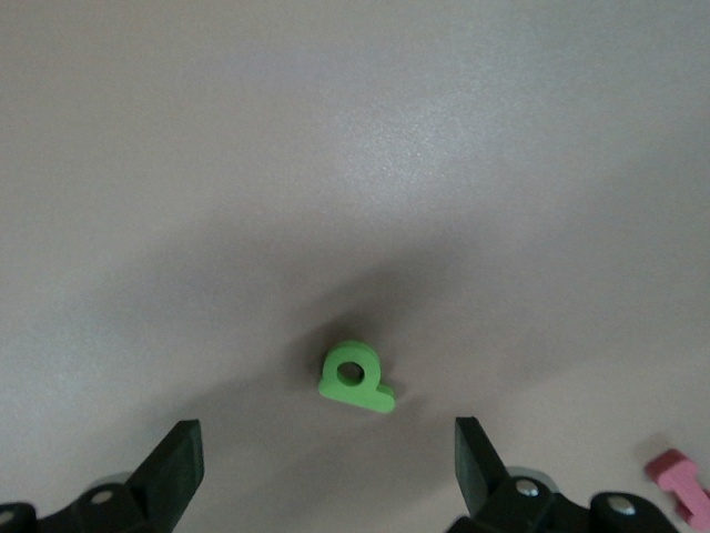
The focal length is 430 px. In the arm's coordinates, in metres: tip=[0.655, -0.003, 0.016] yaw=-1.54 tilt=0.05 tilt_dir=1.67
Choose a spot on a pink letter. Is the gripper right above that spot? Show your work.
Pink letter: pixel (680, 482)
Going straight down, the gripper lands at: (334, 399)
Offset right in the picture ≈ 0.148 m
Offset up in the picture ≈ -0.036 m
Picture right, in the arm's axes = (cos(yaw), sin(yaw)) = (cos(-1.54), sin(-1.54)) = (0.031, -1.000)
Picture up, in the arm's axes = (-sin(yaw), cos(yaw)) = (1.000, 0.031)
Move = offset right × picture right + offset up × picture up = 0.148 × (0.031, -1.000) + (-0.036) × (1.000, 0.031) = (-0.031, -0.149) m
New position = tip + move = (0.655, -0.003) + (-0.031, -0.149) = (0.624, -0.152) m
Length of the move = √((-0.031)² + (-0.149)²) = 0.152 m
Lined up (within 0.02 m)? 0.152 ≥ 0.02, so no
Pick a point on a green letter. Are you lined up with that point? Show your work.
Green letter: pixel (355, 378)
Going straight down, the gripper lands at: (334, 399)
Offset right in the picture ≈ 0.009 m
Offset up in the picture ≈ 0.010 m
Picture right, in the arm's axes = (cos(yaw), sin(yaw)) = (cos(-1.54), sin(-1.54)) = (0.031, -1.000)
Picture up, in the arm's axes = (-sin(yaw), cos(yaw)) = (1.000, 0.031)
Move = offset right × picture right + offset up × picture up = 0.009 × (0.031, -1.000) + 0.010 × (1.000, 0.031) = (0.010, -0.009) m
New position = tip + move = (0.655, -0.003) + (0.010, -0.009) = (0.665, -0.012) m
Length of the move = √(0.010² + (-0.009)²) = 0.013 m
Lined up (within 0.02 m)? 0.013 < 0.02, so yes
